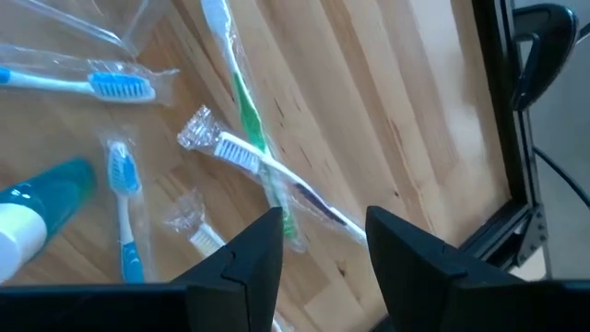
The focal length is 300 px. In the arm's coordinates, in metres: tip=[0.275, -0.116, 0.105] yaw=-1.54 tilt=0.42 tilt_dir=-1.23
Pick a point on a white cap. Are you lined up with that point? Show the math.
White cap: pixel (23, 229)
Where the gripper would land: (260, 162)
Gap right in the image ≈ -0.101 m
Gap up in the image ≈ -0.001 m
Image right, in the arm's axes = (cos(yaw), sin(yaw)) = (cos(-1.54), sin(-1.54)) = (0.031, -1.000)
Image up, in the arm's axes = (-sin(yaw), cos(yaw)) = (1.000, 0.031)
Move = gap right * image right + gap up * image up = -0.101 * (0.031, -1.000) + (-0.001) * (1.000, 0.031) = (-0.004, 0.101) m
Goal = tip + move = (0.275, -0.116) + (-0.004, 0.101) = (0.271, -0.015) m
Distance to move = sqrt((-0.004)^2 + 0.101^2) = 0.101 m
Lined up (within 0.02 m)? 0.101 >= 0.02, so no
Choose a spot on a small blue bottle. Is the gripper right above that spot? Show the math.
Small blue bottle: pixel (41, 202)
Where the gripper would land: (260, 162)
Gap right in the image ≈ -0.100 m
Gap up in the image ≈ 0.003 m
Image right, in the arm's axes = (cos(yaw), sin(yaw)) = (cos(-1.54), sin(-1.54)) = (0.031, -1.000)
Image up, in the arm's axes = (-sin(yaw), cos(yaw)) = (1.000, 0.031)
Move = gap right * image right + gap up * image up = -0.100 * (0.031, -1.000) + 0.003 * (1.000, 0.031) = (0.000, 0.100) m
Goal = tip + move = (0.275, -0.116) + (0.000, 0.100) = (0.275, -0.016) m
Distance to move = sqrt(0.000^2 + 0.100^2) = 0.100 m
Lined up (within 0.02 m)? 0.100 >= 0.02, so no
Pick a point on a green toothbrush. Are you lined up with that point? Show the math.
Green toothbrush: pixel (222, 15)
Where the gripper would land: (260, 162)
Gap right in the image ≈ -0.017 m
Gap up in the image ≈ 0.091 m
Image right, in the arm's axes = (cos(yaw), sin(yaw)) = (cos(-1.54), sin(-1.54)) = (0.031, -1.000)
Image up, in the arm's axes = (-sin(yaw), cos(yaw)) = (1.000, 0.031)
Move = gap right * image right + gap up * image up = -0.017 * (0.031, -1.000) + 0.091 * (1.000, 0.031) = (0.090, 0.020) m
Goal = tip + move = (0.275, -0.116) + (0.090, 0.020) = (0.365, -0.096) m
Distance to move = sqrt(0.090^2 + 0.020^2) = 0.092 m
Lined up (within 0.02 m)? 0.092 >= 0.02, so no
